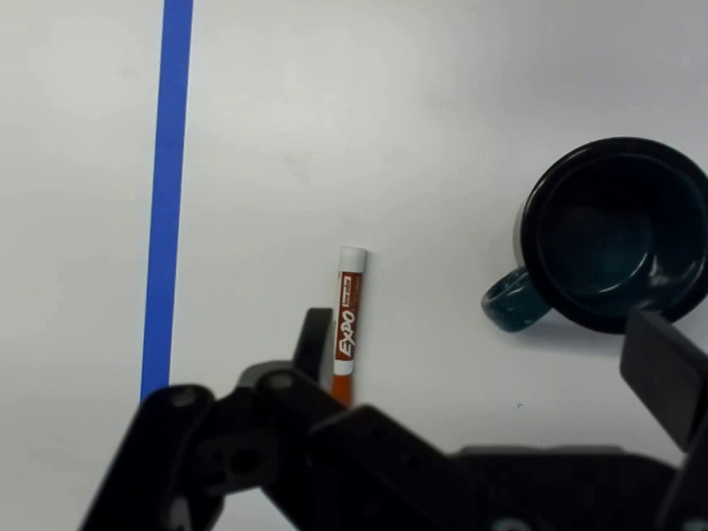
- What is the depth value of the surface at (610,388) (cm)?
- That's 36.3 cm.
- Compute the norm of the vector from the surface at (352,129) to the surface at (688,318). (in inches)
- 10.3 in
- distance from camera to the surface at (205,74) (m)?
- Depth: 0.410 m.
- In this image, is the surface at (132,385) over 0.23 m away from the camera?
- yes
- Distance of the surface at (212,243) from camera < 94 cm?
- yes
